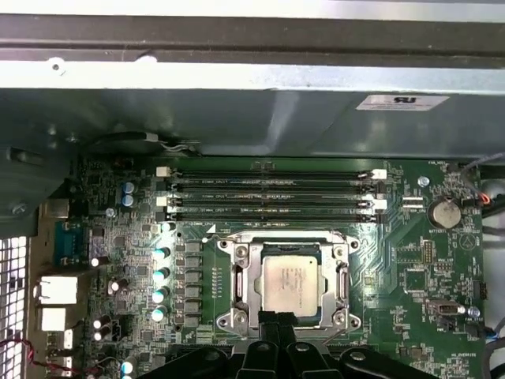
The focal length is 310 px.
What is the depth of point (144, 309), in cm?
22.1
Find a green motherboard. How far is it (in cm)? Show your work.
Pixel: (404, 219)
Edge pixels: (57, 263), (481, 269)
Size in the image = √((481 − 57)² + (269 − 263)²) = 424 px
Real size ≈ 30.3 cm
Distance from the camera = focal length × real size / size in the image = 310 × 30.3 / 424 = 22.2 cm
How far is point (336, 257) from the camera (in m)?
0.219
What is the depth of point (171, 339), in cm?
22.0
